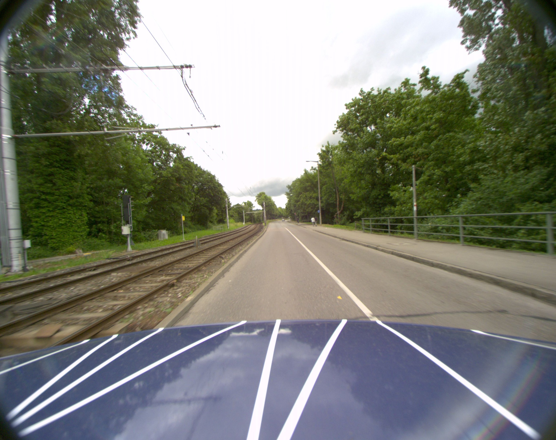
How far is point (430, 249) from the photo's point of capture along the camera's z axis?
24.6 ft

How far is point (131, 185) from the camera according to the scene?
16.1 m

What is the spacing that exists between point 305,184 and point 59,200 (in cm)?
3729

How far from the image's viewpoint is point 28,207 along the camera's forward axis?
10.5 metres

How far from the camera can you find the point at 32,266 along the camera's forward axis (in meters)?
9.02

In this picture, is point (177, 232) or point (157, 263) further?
point (177, 232)

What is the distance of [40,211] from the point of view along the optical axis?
10.7 metres

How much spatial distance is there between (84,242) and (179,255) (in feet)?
21.4

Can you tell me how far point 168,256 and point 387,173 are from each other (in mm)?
19101

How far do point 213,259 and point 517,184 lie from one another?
12.8m

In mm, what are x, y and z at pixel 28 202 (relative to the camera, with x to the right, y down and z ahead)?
(-13539, -1032, 10535)

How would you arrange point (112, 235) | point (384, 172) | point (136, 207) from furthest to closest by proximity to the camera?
1. point (384, 172)
2. point (136, 207)
3. point (112, 235)

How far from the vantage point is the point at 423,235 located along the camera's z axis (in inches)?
462

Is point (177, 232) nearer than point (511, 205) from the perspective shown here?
No

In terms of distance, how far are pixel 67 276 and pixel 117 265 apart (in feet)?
7.20

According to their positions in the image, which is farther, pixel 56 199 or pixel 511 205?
pixel 56 199

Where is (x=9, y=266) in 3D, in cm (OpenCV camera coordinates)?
(-1055, 174, 763)

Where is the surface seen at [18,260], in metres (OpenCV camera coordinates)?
(-10.45, 1.54, 7.85)

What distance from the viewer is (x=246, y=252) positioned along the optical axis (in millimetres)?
9862

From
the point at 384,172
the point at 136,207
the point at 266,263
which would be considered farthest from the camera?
the point at 384,172

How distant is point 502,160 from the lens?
9.43 meters

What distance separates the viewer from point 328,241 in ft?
42.9

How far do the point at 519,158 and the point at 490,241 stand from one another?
4.44 metres
